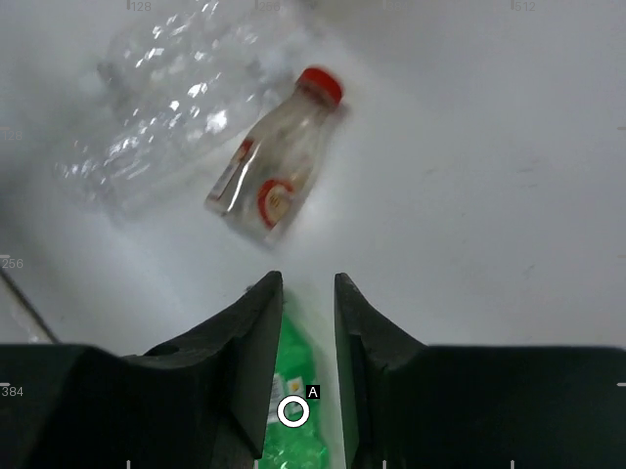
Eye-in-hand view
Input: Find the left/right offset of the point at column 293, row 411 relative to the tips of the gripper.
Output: left: 13 mm
